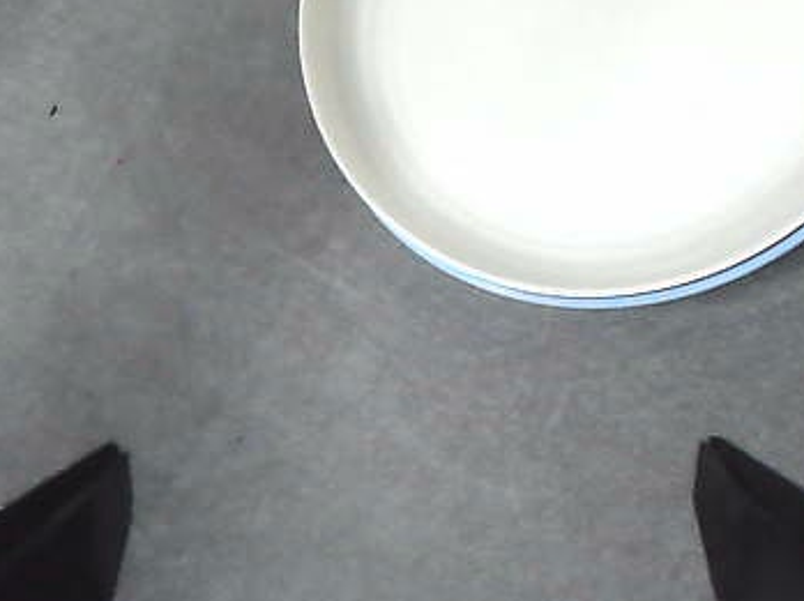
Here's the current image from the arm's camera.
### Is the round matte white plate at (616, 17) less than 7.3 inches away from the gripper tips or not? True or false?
false

